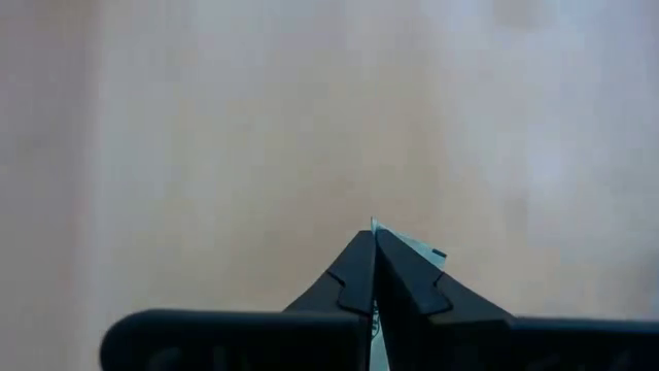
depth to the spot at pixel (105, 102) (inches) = 6.9
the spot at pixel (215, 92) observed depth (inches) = 7.3
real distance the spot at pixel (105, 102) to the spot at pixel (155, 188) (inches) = 2.1
